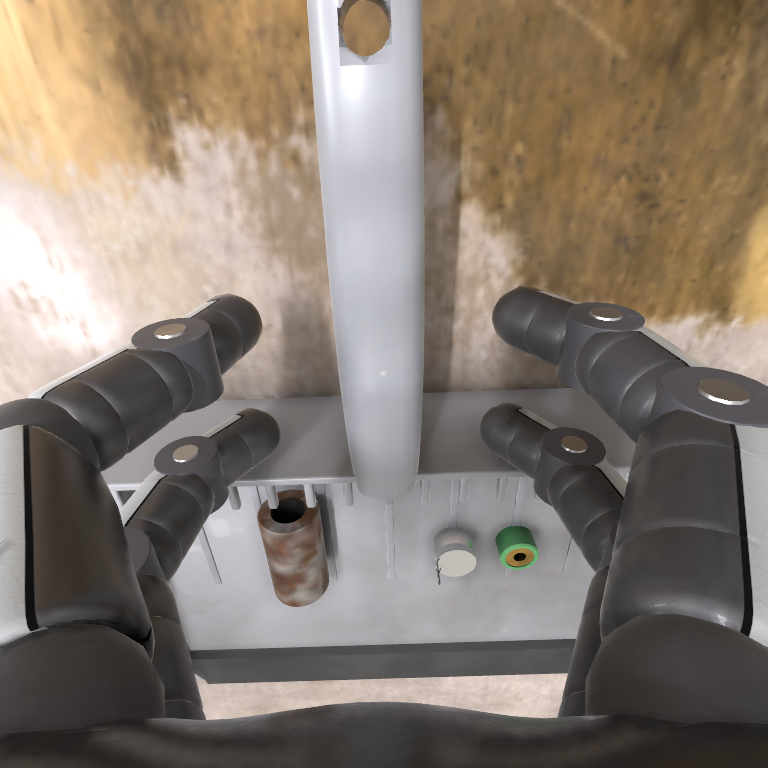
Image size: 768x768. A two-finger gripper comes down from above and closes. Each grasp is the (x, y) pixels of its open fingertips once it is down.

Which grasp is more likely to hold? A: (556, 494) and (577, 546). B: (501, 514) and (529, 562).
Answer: B

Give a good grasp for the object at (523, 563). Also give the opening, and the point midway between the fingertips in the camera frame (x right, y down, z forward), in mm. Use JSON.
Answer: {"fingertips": [[479, 580], [552, 494]], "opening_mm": 65, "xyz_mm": [62, 75, 224]}

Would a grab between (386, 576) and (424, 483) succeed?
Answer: No

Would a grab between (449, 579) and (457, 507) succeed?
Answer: Yes

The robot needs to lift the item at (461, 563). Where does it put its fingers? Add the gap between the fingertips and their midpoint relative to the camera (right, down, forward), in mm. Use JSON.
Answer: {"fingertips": [[409, 551], [495, 539]], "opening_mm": 41, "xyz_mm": [33, 77, 223]}

